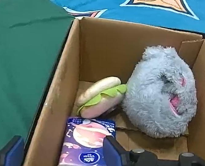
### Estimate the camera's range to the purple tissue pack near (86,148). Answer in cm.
Around 20.0 centimeters.

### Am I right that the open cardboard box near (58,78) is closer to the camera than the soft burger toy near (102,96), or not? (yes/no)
Yes

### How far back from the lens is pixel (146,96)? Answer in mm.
215 millimeters, roughly.

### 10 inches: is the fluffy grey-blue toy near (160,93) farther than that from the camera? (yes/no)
No

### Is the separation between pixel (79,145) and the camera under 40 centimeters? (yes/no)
Yes

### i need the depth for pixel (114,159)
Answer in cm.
It's 10.8 centimeters away.

